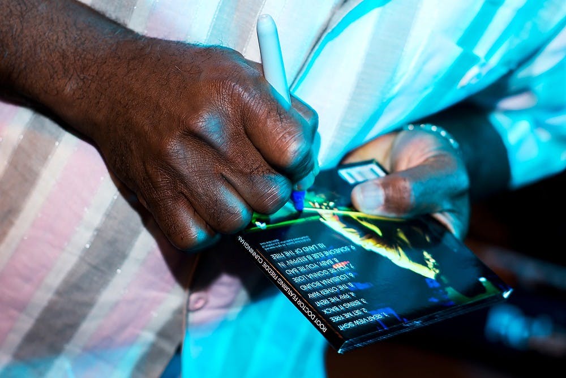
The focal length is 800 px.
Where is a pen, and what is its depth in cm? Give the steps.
Pixel: (275, 75)
Endpoints: (264, 14), (301, 209)
Size in the image = sqrt((301 - 264)^2 + (209 - 14)^2) = 198 px
Real size ≈ 13.0 cm
Depth = focal length * real size / size in the image = 800 * 13.0 / 198 = 52.5 cm
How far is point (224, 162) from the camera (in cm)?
54.2
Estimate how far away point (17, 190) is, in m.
0.622
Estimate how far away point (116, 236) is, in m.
0.633
